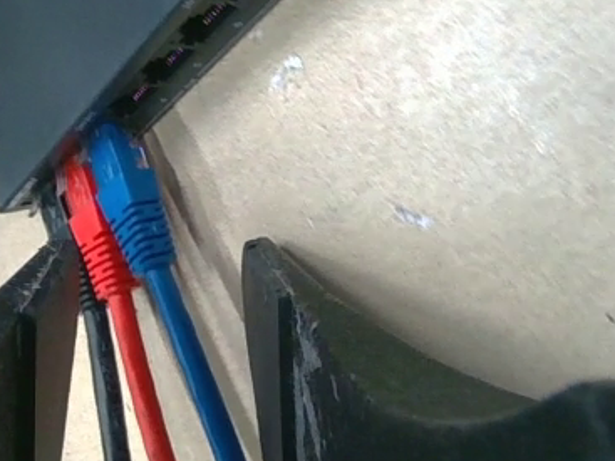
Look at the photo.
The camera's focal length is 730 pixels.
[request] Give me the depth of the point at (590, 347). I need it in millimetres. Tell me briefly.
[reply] From the lens, the point at (590, 347) is about 113 mm away.
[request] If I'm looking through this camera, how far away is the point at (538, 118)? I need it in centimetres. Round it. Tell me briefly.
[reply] The point at (538, 118) has a depth from the camera of 11 cm.
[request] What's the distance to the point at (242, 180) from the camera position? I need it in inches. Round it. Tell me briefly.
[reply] The distance from the camera to the point at (242, 180) is 6 in.
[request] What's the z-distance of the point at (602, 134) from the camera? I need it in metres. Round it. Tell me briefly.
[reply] Measured from the camera, the point at (602, 134) is 0.11 m away.
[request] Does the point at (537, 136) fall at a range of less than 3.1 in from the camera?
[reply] No.
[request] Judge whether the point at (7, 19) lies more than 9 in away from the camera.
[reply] No.
